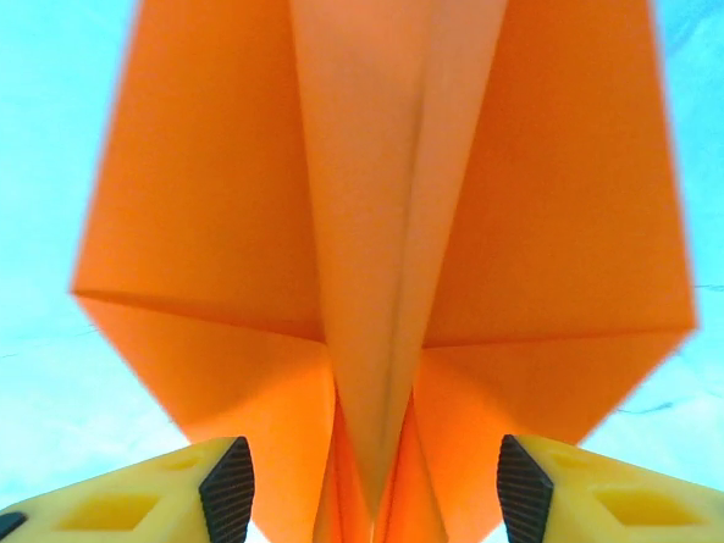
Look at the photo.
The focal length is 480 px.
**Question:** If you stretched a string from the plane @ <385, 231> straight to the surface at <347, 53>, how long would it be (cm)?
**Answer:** From the plane @ <385, 231> to the surface at <347, 53> it is 3.3 centimetres.

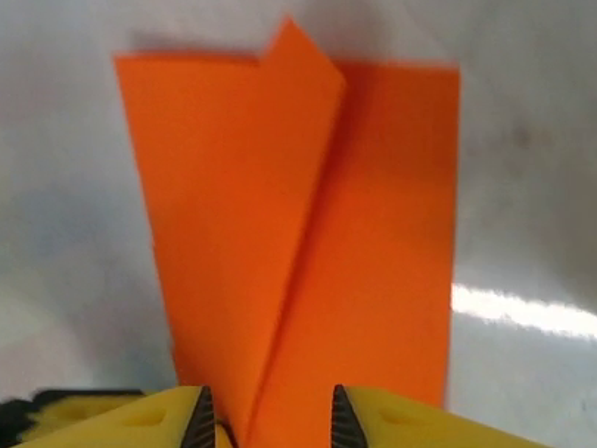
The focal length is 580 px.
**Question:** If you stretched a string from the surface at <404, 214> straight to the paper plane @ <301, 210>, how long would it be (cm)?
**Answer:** From the surface at <404, 214> to the paper plane @ <301, 210> it is 2.6 centimetres.

